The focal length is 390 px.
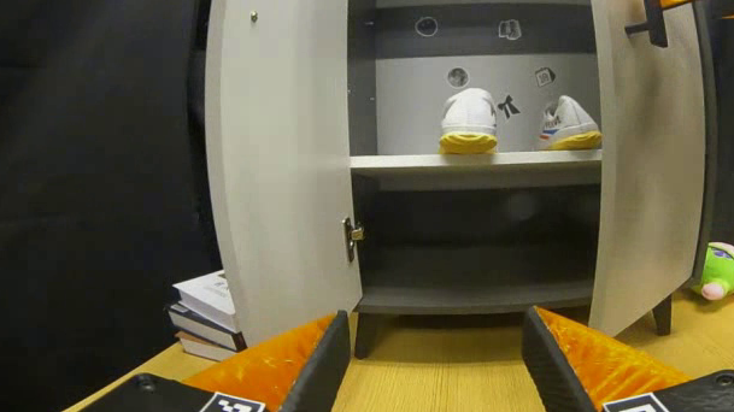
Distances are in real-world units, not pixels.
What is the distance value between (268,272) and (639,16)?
42.8cm

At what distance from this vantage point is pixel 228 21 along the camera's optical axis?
0.218 metres

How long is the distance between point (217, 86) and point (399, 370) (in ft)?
1.624

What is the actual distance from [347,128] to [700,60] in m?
0.490

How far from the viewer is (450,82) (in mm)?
706

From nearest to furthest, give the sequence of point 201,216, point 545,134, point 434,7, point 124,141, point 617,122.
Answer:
point 617,122
point 545,134
point 434,7
point 124,141
point 201,216

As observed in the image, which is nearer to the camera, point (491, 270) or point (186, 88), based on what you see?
point (491, 270)

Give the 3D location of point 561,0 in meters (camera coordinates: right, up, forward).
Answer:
(0.370, 0.458, 0.586)

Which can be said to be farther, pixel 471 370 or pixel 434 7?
pixel 434 7

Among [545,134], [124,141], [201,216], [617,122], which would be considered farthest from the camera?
[201,216]

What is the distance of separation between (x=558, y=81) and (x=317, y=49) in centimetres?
51.2

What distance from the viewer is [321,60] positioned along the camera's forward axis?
0.400 m

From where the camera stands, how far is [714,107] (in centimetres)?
32.2

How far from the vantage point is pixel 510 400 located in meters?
0.422

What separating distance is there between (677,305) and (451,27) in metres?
0.759

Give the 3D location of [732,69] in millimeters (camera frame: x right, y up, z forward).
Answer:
(1003, 399, 640)

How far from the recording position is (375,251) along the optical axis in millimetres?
724

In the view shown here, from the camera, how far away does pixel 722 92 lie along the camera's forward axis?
676 mm

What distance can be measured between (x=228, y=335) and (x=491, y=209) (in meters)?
0.555

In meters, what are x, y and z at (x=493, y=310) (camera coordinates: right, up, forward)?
(0.159, -0.162, 0.475)

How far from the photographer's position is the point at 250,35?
250 millimetres

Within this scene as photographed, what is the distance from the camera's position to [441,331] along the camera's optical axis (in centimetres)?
62.7

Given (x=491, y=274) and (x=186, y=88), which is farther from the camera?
(x=186, y=88)
